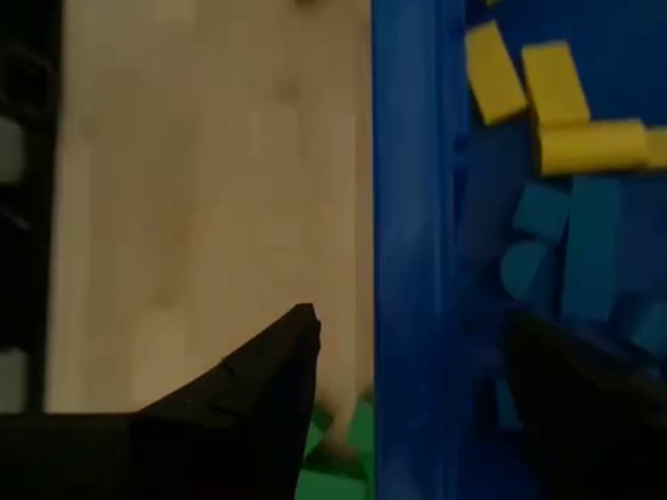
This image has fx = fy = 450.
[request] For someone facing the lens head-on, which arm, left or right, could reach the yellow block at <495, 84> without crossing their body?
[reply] left
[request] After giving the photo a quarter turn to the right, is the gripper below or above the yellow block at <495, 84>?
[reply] above
